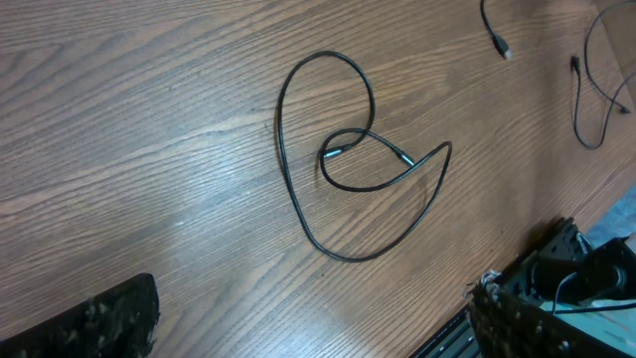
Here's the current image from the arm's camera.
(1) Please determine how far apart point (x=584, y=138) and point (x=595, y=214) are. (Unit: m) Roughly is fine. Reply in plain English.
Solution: It comes to 0.15 m.
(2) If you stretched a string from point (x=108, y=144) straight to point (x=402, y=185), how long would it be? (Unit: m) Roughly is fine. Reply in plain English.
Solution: It comes to 0.35 m.
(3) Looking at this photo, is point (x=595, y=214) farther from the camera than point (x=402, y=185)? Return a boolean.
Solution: True
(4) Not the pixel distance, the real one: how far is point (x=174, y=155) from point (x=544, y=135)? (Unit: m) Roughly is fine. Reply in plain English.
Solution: Just about 0.63 m.
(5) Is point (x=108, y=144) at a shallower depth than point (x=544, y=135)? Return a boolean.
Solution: True
